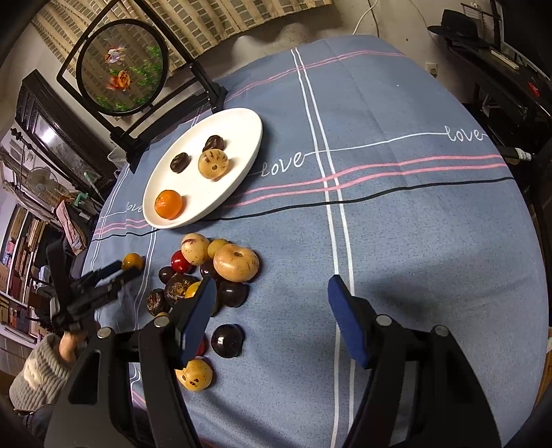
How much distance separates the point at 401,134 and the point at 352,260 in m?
0.161

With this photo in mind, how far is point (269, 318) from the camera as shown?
18.9 cm

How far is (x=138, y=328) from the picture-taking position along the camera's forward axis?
0.842 ft

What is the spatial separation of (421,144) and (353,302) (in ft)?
0.664

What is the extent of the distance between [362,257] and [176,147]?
1.357 feet

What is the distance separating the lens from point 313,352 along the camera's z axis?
0.513 feet

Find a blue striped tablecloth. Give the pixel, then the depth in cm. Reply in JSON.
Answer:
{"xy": [414, 224], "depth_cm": 15.9}

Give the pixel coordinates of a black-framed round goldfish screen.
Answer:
(124,69)

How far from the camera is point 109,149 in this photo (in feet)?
4.271

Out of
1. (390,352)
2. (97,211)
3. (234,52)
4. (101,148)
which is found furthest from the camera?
(97,211)

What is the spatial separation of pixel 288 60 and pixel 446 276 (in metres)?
0.550

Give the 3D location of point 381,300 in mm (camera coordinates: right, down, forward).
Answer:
(90, 63, 153)

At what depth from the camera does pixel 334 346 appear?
15.1 cm

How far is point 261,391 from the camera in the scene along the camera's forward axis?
6.16 inches

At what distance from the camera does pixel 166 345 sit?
0.208 ft

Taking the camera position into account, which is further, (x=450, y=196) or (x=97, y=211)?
(x=97, y=211)

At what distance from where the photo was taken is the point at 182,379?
0.159 meters

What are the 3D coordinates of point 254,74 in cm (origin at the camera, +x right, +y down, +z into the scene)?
(-5.2, -40.2, 45.9)

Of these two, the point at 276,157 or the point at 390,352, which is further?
the point at 276,157
